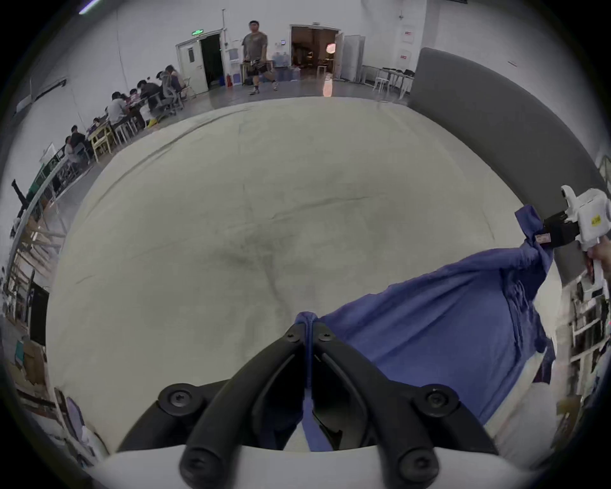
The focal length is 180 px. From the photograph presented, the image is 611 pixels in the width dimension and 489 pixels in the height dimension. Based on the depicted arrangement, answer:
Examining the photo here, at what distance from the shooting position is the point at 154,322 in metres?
0.195

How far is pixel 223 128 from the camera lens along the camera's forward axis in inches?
21.10

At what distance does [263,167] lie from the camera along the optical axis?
0.381 meters

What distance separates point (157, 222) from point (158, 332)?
226mm

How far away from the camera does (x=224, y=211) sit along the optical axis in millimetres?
308

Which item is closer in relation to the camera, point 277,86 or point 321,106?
point 321,106

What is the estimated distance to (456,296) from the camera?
0.213 metres

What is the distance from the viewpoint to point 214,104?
101.99 inches

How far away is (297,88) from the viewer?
318.3 cm

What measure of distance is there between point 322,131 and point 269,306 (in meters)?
0.533

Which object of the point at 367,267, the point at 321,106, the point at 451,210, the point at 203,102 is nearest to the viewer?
the point at 367,267

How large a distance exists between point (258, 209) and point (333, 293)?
0.628 ft

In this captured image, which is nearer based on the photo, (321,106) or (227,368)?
(227,368)

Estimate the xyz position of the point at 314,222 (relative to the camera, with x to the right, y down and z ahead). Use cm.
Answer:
(1.5, -3.7, 29.8)

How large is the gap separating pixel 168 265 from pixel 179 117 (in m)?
3.955

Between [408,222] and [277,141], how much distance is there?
1.311ft

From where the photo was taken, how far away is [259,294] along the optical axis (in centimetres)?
23.1

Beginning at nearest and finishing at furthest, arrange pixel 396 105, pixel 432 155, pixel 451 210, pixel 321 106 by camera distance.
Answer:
pixel 451 210 < pixel 432 155 < pixel 321 106 < pixel 396 105

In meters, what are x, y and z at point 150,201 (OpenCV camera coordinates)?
(-0.381, -0.106, 0.328)

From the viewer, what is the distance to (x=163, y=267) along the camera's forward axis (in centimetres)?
24.3

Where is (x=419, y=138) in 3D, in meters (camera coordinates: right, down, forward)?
(0.452, -0.422, 0.548)

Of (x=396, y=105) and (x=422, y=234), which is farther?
(x=396, y=105)

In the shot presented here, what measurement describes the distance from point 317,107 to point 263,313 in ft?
2.822
